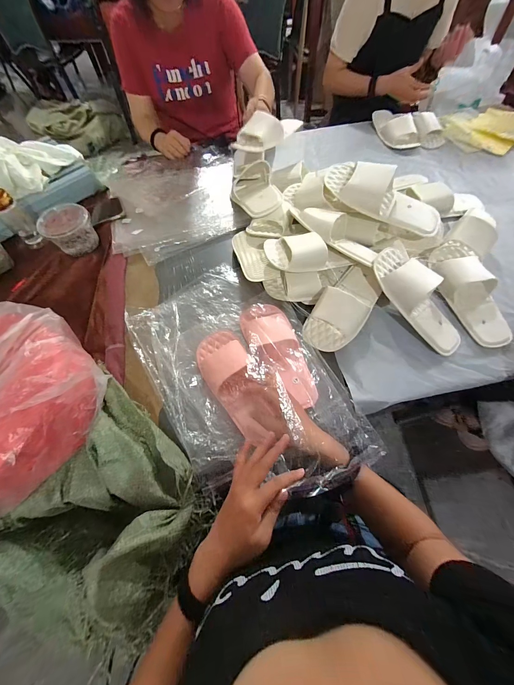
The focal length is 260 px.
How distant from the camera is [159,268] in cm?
62.8

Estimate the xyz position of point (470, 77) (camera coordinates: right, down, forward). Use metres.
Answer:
(0.820, -1.015, 0.988)

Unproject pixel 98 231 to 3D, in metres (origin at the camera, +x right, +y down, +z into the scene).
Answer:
(-0.408, -0.285, 0.662)

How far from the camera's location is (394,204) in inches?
22.36

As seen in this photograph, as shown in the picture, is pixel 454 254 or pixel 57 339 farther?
pixel 454 254

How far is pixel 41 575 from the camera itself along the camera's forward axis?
0.416 meters

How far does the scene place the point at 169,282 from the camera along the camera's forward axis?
0.610m

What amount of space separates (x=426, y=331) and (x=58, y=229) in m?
0.846

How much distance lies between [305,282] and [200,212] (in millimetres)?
372

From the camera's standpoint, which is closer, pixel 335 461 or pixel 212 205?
pixel 335 461

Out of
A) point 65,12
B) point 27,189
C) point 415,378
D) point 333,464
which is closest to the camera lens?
point 333,464

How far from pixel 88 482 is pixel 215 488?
8.27 inches

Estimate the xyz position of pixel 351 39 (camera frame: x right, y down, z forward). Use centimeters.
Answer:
(29.7, -95.7, 81.2)

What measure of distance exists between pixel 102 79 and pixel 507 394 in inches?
118.91

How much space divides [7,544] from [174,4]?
4.087ft

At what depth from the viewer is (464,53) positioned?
1022mm

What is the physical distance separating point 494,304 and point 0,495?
2.986 feet

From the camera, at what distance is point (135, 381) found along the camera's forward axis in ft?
1.676

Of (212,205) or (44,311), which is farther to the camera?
(212,205)

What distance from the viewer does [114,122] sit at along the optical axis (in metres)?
1.820

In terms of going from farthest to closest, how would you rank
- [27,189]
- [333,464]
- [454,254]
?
[27,189], [454,254], [333,464]

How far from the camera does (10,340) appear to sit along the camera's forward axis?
0.395 metres

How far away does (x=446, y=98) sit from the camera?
1.052 meters
